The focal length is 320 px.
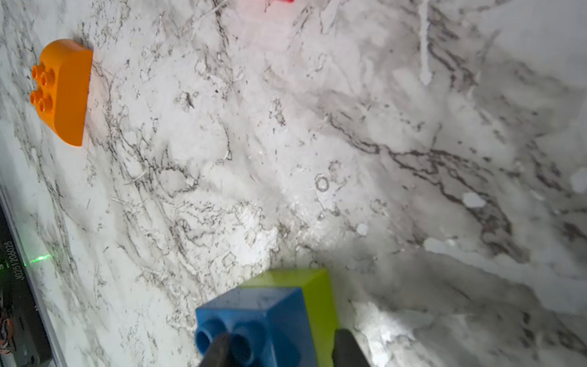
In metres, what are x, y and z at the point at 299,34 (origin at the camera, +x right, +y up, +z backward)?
(0.002, 0.052, -0.116)

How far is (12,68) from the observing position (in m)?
0.269

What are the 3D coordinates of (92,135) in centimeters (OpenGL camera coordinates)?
(-13.4, 3.0, -20.4)

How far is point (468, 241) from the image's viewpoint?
0.308ft

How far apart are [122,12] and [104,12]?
2.1 cm

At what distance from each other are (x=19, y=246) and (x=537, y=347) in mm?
389

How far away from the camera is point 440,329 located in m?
0.100

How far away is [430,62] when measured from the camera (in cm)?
9.4

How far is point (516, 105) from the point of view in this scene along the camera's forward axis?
0.084m

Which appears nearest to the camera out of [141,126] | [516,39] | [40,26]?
[516,39]

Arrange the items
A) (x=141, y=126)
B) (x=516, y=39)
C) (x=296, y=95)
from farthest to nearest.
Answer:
(x=141, y=126) > (x=296, y=95) > (x=516, y=39)

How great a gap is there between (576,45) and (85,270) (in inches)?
10.91

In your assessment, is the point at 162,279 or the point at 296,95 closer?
the point at 296,95

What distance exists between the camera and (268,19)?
0.401 feet

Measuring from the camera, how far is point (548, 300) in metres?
0.085

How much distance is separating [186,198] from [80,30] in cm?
14.0

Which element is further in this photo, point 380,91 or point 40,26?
point 40,26

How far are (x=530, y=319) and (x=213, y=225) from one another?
0.119m

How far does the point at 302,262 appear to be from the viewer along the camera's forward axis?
0.409 feet

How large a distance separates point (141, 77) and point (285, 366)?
6.01 inches

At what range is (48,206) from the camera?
0.821 feet

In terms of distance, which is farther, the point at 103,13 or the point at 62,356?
the point at 62,356

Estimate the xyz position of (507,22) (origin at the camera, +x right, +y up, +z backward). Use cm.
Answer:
(5.6, 3.9, -8.4)
